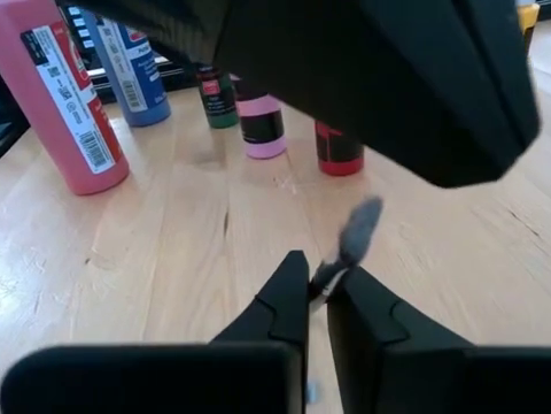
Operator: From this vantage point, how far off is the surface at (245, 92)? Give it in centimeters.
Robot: 26.9 cm.
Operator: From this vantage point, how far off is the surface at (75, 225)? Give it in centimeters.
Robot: 26.6 cm.
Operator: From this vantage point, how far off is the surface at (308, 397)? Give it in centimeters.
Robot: 14.5 cm.
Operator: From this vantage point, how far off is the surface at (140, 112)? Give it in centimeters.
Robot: 38.2 cm.
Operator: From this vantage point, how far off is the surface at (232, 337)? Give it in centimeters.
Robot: 6.0 cm.
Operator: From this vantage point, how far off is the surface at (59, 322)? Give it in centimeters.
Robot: 19.7 cm.
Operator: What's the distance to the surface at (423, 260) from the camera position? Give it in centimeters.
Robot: 19.1 cm.
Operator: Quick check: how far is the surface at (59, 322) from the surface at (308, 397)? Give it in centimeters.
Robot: 13.7 cm.
